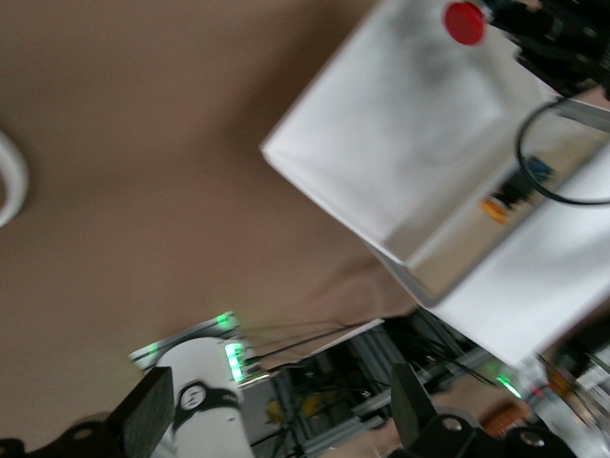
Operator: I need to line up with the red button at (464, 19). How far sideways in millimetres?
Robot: 155mm right.
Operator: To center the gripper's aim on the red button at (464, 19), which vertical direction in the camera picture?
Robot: Up.
